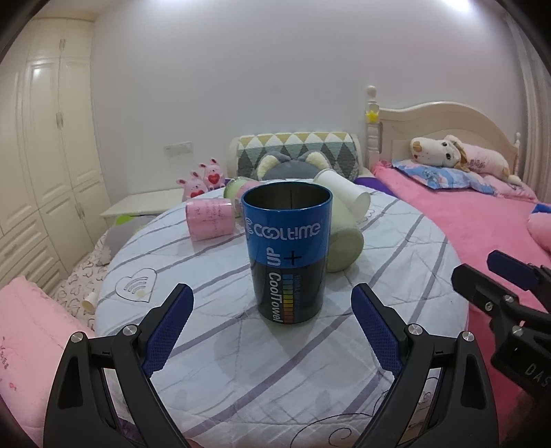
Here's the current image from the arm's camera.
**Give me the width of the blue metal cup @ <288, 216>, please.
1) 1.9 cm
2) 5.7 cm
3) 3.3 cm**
2)

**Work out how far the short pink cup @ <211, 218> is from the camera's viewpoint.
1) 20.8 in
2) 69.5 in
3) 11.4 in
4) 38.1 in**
3)

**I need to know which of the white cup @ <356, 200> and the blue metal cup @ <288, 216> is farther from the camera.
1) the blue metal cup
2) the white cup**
2)

